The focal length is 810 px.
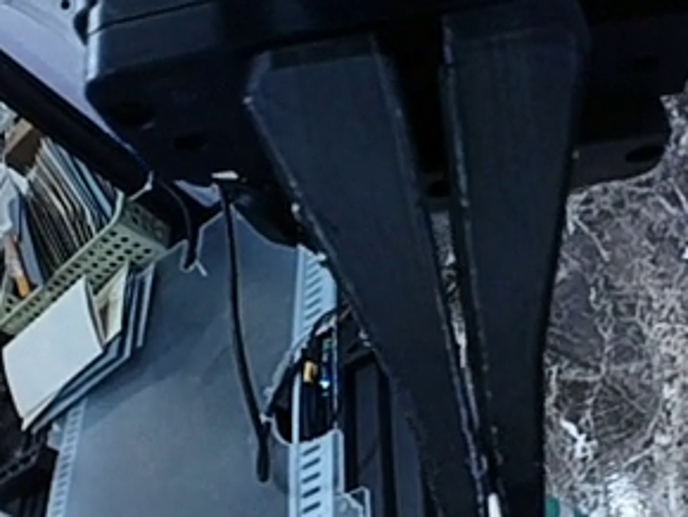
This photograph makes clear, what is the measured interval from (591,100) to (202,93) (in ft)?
0.238

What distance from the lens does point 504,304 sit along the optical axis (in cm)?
10.3

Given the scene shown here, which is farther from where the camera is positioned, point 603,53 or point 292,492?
point 292,492

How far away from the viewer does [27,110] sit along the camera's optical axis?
75.4 cm

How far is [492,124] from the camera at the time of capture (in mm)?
102

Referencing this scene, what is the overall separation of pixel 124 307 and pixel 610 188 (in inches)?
21.35

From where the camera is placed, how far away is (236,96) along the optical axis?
11.8 centimetres

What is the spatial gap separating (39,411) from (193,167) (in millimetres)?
814

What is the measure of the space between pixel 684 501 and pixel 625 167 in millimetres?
248

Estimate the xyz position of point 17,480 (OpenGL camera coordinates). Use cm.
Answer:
(-36.4, -24.6, -83.5)

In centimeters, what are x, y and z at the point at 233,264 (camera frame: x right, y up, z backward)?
(-10.4, -0.6, -76.4)

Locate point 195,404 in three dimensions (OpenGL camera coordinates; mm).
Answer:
(-128, -125, -687)

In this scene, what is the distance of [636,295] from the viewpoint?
1.387ft

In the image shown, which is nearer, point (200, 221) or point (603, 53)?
point (603, 53)

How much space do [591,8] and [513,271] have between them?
50mm

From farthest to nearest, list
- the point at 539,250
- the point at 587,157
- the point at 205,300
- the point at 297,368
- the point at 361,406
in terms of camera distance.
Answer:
the point at 205,300
the point at 297,368
the point at 361,406
the point at 587,157
the point at 539,250

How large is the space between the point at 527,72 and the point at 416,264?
29 mm

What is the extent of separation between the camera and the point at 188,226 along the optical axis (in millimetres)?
851

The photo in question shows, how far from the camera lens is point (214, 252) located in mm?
805

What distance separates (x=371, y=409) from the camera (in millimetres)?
527

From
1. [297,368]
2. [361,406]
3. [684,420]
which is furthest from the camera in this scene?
[297,368]

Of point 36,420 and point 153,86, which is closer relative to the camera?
point 153,86

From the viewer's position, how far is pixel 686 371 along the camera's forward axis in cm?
37.6
